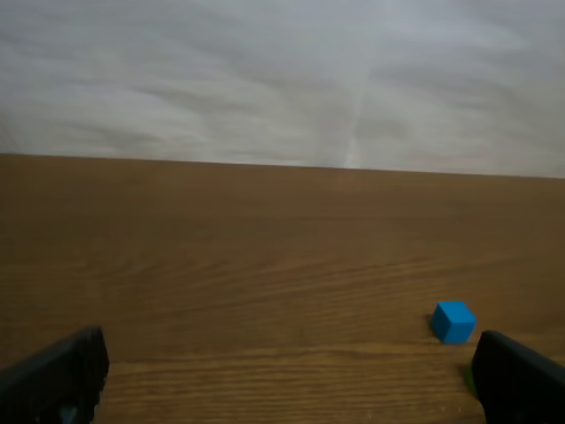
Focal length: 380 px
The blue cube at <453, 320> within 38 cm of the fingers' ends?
Yes.
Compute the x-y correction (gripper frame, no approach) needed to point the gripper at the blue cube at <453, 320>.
Right 13.6 cm, down 16.2 cm.
